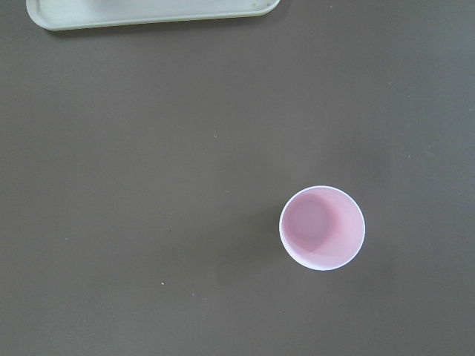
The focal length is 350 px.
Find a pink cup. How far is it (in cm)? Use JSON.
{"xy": [322, 222], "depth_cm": 39.0}
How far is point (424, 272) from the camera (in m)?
0.385
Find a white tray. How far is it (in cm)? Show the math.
Location: (55, 15)
Edge pixels: (30, 15), (260, 15)
Size in the image = 260 - 30 = 230 px
True size ~ 27.1 cm
Distance from the camera = focal length * true size / size in the image = 350 * 27.1 / 230 = 41.2 cm
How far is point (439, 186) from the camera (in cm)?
38.8
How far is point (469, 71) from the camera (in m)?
0.391
